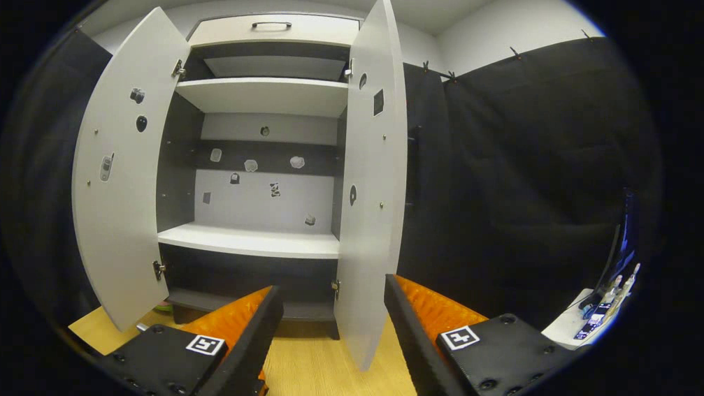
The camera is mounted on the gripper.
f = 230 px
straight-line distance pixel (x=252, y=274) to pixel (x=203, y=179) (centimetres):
43.9
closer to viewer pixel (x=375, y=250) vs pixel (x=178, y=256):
pixel (x=375, y=250)
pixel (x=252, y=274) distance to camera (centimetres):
71.6
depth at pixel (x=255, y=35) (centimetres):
40.2
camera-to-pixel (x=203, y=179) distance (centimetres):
67.1
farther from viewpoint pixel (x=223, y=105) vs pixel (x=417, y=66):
pixel (x=417, y=66)
